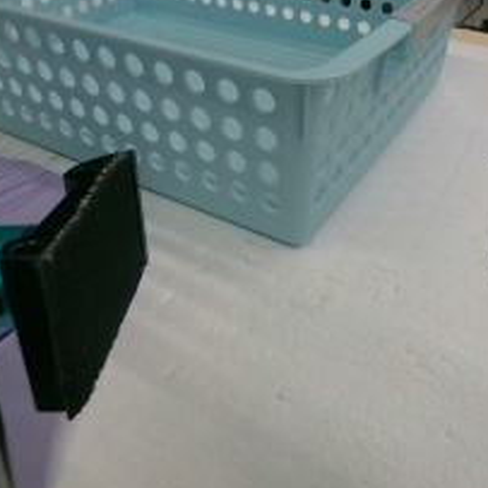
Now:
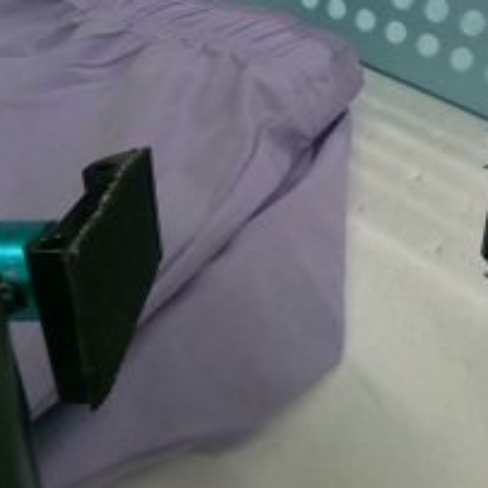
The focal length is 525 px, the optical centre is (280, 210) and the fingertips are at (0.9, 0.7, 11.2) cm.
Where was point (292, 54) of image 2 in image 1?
[23, 207]
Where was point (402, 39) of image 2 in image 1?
[164, 167]
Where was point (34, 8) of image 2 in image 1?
out of view
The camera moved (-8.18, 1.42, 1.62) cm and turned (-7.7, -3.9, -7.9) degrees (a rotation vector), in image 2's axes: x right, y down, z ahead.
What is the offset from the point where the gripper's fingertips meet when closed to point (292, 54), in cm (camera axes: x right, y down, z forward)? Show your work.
Same point in image 1: (23, 207)
Lens distortion: small
Corrected for the turn = (23, 207) rotated by (7.7, 3.9, 7.9) degrees = (70, 105)
Shift in x = 70 − 292 = -222 px
Pixels from centre = 70 − 280 = -210 px
Depth = (focal length × move right − pixels from centre × move ahead) / shift = (525 × (-8.18) − (-210) × 1.62) / (-222) = (-4294.5 − (-340.2)) / (-222) = -3954.3 / (-222) = 17.8 cm
Right of the camera = (x − centre x) × depth / focal length = (292 − 280) × 17.8 / 525 = 0.4 cm
Down from the camera = (y − centre y) × depth / focal length = (54 − 210) × 17.8 / 525 = -5.3 cm
Offset = (right, down, depth) − fingertips = (0.4, -5.3, 17.8) − (0.9, 0.7, 11.2) = (-0.5, -6.0, 6.6) cm
Between the fingers? no
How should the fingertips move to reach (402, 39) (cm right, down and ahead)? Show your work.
Same point in image 1: (164, 167)
Lens distortion: small
Corrected for the turn = (164, 167) rotated by (7.7, 3.9, 7.9) degrees = (211, 83)
Shift in x = 211 − 402 = -191 px
Pixels from centre = 211 − 280 = -69 px
Depth = (focal length × move right − pixels from centre × move ahead) / shift = (525 × (-8.18) − (-69) × 1.62) / (-191) = (-4294.5 − (-111.78)) / (-191) = -4182.72 / (-191) = 21.9 cm
Right of the camera = (x − centre x) × depth / focal length = (402 − 280) × 21.9 / 525 = 5.1 cm
Down from the camera = (y − centre y) × depth / focal length = (39 − 210) × 21.9 / 525 = -7.1 cm
Offset = (right, down, depth) − fingertips = (5.1, -7.1, 21.9) − (0.9, 0.7, 11.2) = (4.2, -7.8, 10.7) cm
Between the fingers? no
